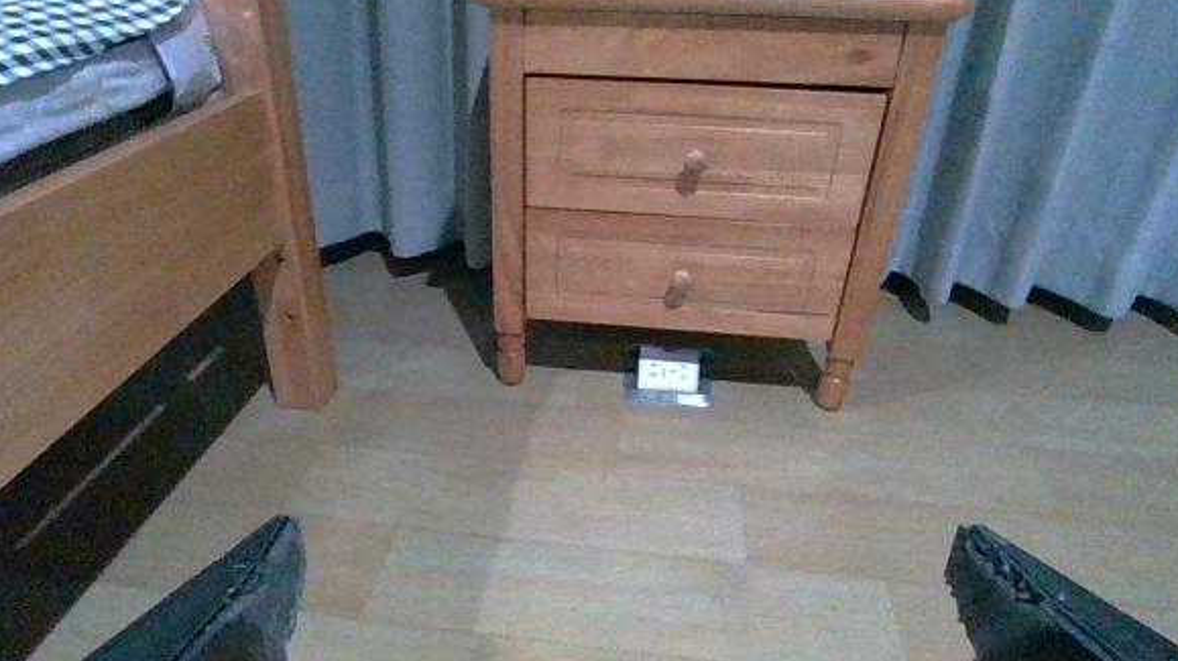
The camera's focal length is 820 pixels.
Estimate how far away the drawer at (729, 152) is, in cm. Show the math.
Real size: about 36.4 cm
Endpoints: (527, 138), (870, 162)
Size in the image = sqrt((870 - 527)^2 + (162 - 138)^2) = 344 px
Depth = focal length * real size / size in the image = 820 * 36.4 / 344 = 86.8 cm
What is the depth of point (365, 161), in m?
1.246
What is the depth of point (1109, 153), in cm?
108.7
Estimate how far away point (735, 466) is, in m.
0.948
